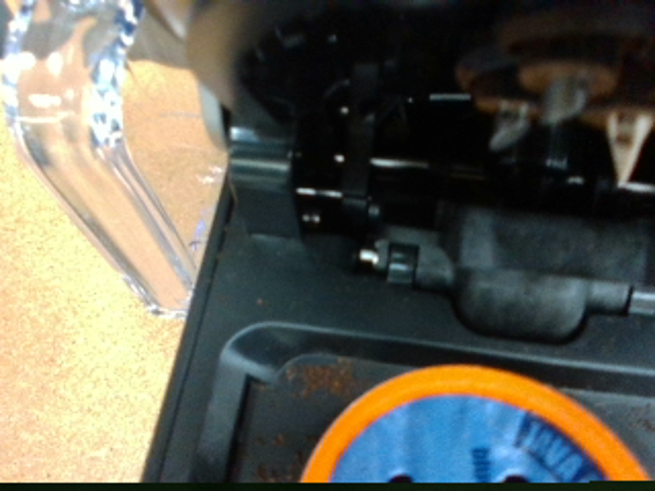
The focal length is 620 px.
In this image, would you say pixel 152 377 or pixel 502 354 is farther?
pixel 152 377

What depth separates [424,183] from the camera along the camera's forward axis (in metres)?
0.13

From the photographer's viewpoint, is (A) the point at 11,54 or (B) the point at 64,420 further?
(B) the point at 64,420

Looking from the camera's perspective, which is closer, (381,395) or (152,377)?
(381,395)

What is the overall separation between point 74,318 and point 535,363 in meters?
0.36

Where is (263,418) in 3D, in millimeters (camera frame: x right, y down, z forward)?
(-14, 31, 114)

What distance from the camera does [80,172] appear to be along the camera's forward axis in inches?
6.06

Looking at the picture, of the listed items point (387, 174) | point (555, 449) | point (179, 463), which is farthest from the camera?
point (387, 174)

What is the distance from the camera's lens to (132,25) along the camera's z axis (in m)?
0.15

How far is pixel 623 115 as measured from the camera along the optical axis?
0.07 metres

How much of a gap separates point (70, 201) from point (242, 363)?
0.08 meters

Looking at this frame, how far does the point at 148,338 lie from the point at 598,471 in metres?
0.36

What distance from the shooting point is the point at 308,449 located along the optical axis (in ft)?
0.36

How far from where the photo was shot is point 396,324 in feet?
0.37

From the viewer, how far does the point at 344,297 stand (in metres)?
0.12

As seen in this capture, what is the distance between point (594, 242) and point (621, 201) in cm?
4.5

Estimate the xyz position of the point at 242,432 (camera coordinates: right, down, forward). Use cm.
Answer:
(-1.7, 3.4, 11.3)

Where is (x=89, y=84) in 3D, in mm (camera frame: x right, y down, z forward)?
(-57, -37, 144)

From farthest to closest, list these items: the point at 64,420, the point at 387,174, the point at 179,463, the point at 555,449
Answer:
the point at 64,420 → the point at 387,174 → the point at 179,463 → the point at 555,449

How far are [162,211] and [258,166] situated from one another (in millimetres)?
80

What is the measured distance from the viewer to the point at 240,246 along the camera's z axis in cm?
12.0

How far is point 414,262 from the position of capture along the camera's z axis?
0.380ft
